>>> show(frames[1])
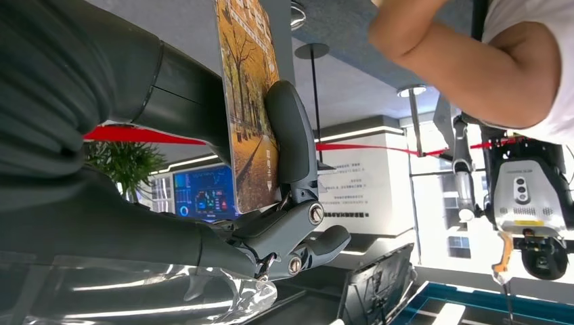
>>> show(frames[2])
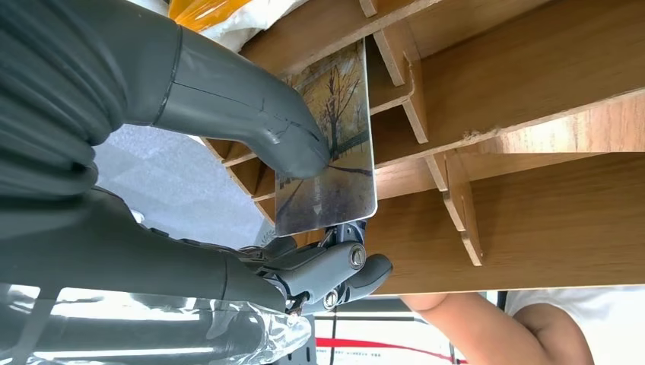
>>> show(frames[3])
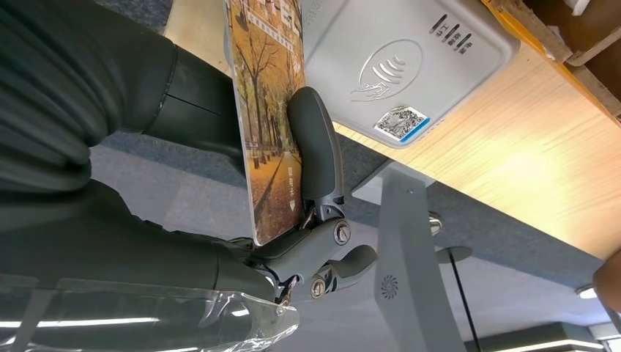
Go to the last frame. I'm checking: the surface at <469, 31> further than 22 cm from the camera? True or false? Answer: False
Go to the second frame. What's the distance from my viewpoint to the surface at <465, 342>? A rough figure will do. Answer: 54 cm
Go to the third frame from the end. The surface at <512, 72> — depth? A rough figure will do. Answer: 54 cm
